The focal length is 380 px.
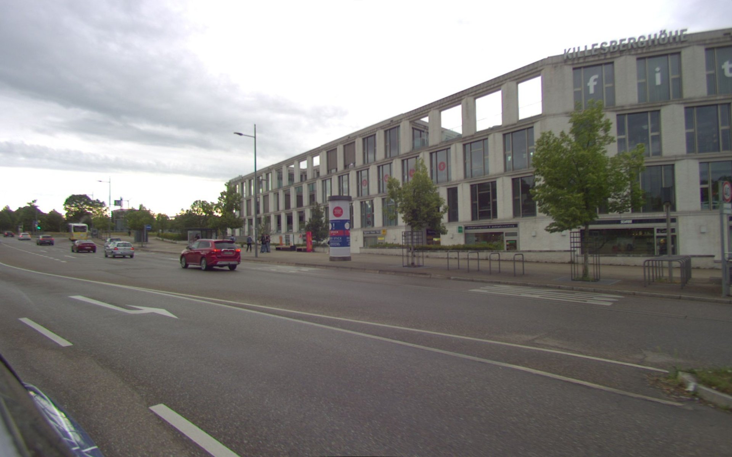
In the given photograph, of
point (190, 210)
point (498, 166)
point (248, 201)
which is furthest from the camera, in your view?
point (248, 201)

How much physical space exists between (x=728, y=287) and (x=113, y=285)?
64.2 ft

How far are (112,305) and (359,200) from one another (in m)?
40.9

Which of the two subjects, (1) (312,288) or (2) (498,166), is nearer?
(1) (312,288)

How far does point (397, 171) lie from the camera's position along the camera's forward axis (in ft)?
142

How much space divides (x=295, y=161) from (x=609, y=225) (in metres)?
46.1

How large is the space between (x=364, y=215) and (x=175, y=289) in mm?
37490

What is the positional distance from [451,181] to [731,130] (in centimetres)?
2037

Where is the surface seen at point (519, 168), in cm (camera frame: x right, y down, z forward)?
(1350, -488, 3230)

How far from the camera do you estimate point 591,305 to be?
32.0 ft

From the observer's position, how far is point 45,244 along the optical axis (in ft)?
201

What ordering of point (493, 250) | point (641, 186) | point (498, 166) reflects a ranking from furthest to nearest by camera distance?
1. point (498, 166)
2. point (493, 250)
3. point (641, 186)

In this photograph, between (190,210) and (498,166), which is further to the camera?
(190,210)

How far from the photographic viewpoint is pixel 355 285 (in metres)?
14.0

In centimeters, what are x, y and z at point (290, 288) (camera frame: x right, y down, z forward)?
(-235, 199, 1277)

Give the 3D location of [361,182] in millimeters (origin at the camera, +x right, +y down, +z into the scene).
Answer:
(201, -5580, 48874)

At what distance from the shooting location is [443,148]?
38.3 meters

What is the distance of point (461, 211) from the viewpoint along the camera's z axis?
36.5 metres

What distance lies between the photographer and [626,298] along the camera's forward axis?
35.5 feet

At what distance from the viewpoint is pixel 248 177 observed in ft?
258

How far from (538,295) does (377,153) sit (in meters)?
36.8

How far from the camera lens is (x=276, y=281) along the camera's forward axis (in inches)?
598
